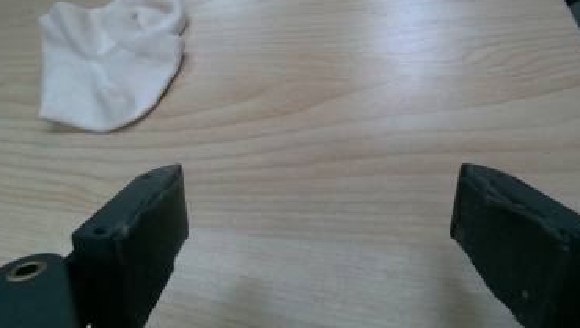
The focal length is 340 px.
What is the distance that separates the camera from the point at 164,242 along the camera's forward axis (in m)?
0.081

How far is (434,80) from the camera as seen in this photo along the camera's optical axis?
0.161 m

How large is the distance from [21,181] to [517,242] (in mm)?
201

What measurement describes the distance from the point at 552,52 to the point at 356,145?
0.107 meters

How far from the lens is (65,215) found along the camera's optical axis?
0.482 ft

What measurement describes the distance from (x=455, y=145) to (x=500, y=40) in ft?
0.250

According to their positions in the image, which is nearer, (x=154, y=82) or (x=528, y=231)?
(x=528, y=231)

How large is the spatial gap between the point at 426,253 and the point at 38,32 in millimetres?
313

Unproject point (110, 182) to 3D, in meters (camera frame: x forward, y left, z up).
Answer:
(0.154, 0.081, -0.009)

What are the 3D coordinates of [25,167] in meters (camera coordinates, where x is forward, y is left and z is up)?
(0.170, 0.132, -0.002)

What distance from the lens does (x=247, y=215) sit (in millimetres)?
132

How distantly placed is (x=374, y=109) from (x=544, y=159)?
0.068m

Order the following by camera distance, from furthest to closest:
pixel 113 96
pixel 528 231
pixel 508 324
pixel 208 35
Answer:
pixel 208 35, pixel 113 96, pixel 508 324, pixel 528 231

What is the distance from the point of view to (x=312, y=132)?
0.153 meters

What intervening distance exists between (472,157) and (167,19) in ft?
0.666

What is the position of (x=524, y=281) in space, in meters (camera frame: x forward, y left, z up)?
(0.068, -0.047, -0.024)

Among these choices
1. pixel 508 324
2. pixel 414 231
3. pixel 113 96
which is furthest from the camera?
pixel 113 96

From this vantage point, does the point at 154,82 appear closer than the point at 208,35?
Yes

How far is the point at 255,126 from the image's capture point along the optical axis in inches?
6.35

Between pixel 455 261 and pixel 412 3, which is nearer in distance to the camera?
pixel 455 261

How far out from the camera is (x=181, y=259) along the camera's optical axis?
0.125m

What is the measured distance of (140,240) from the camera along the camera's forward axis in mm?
70

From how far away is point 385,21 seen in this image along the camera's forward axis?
19.6 cm
